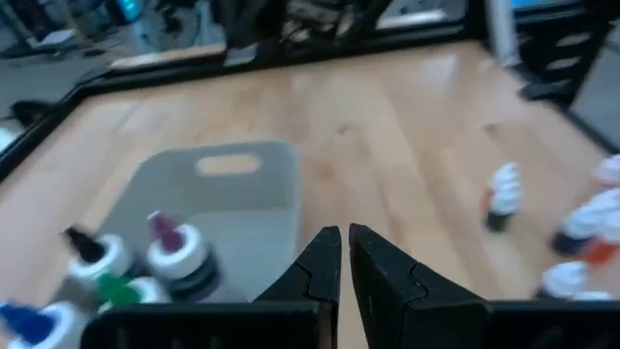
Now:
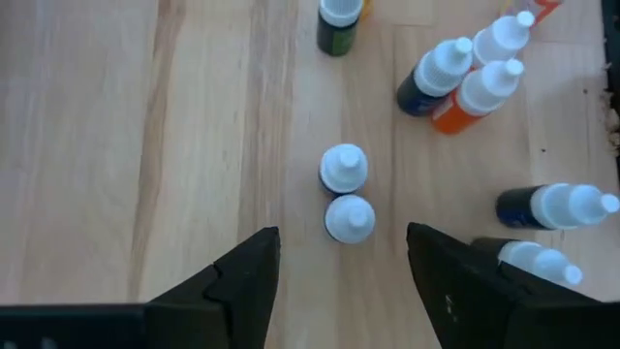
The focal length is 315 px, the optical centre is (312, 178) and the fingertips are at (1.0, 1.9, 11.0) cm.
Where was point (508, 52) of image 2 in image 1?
[614, 208]
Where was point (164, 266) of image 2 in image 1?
out of view
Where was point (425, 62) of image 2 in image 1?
[569, 222]
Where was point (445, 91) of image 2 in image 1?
[589, 234]
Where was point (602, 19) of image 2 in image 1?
out of view
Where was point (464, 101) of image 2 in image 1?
[606, 237]
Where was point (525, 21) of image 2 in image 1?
[613, 193]
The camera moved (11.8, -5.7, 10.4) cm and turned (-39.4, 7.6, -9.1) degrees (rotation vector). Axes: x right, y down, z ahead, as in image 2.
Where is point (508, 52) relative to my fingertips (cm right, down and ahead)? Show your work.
Match in image 1: (614, 208)
Lens distortion: small
Corrected for the turn = (614, 208) rotated by (39.4, -7.6, 9.1) degrees = (583, 29)
Parallax in x = 583 − 508 = 75 px
Pixels from centre = 583 − 312 = 271 px
Depth = (focal length × move right − pixels from centre × move ahead) / parallax = (315 × 11.8 − 271 × 10.4) / 75 = (3717 − 2818.4) / 75 = 898.6 / 75 = 12.0 cm
Right of the camera = (x − centre x) × depth / focal length = (508 − 312) × 12.0 / 315 = 7.5 cm
Down from the camera = (y − centre y) × depth / focal length = (52 − 178) × 12.0 / 315 = -4.8 cm
From the fingertips = (right, down, depth) − fingertips = (7.5, -4.8, 12.0) − (1.0, 1.9, 11.0) = (6.5, -6.7, 1.0) cm
Would closing now pinch that exact spot? no
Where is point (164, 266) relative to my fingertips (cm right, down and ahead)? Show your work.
Match in image 1: out of view, so can't triangulate
Depth by eye ≈ 13.8 cm
Right of the camera = (x − centre x) × depth / focal length = (164 − 312) × 13.8 / 315 = -6.5 cm
Down from the camera = (y − centre y) × depth / focal length = (266 − 178) × 13.8 / 315 = 3.9 cm
From the fingertips = (right, down, depth) − fingertips = (-6.5, 3.9, 13.8) − (1.0, 1.9, 11.0) = (-7.5, 2.0, 2.8) cm
Would closing now pinch that exact spot? no
